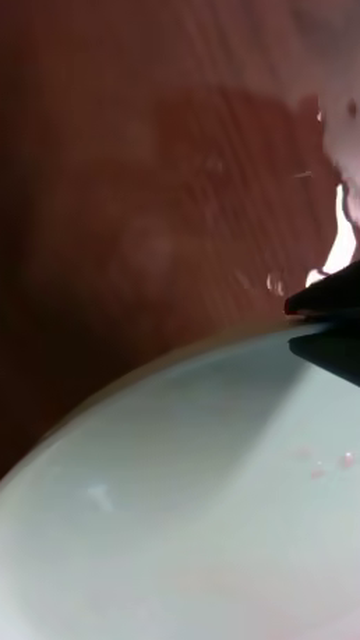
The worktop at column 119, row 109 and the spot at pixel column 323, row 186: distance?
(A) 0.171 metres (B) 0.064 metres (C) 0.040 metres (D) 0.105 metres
(D) 0.105 metres
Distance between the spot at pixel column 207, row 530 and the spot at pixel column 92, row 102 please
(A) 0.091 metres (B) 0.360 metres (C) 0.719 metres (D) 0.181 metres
(D) 0.181 metres
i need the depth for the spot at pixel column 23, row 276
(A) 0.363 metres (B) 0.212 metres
(B) 0.212 metres
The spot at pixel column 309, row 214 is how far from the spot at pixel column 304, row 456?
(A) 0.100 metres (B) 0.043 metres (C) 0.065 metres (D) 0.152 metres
(D) 0.152 metres
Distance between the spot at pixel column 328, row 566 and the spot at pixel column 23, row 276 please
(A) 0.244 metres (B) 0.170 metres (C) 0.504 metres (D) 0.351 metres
(B) 0.170 metres
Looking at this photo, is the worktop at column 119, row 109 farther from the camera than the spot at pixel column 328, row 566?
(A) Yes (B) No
(A) Yes
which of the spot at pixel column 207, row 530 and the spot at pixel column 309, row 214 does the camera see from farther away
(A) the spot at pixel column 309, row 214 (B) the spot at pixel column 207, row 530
(A) the spot at pixel column 309, row 214
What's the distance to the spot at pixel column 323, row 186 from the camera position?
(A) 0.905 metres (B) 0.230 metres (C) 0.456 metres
(B) 0.230 metres
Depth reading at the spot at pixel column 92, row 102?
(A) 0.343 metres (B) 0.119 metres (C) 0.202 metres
(C) 0.202 metres
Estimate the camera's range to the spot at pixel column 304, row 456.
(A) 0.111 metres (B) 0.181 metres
(A) 0.111 metres
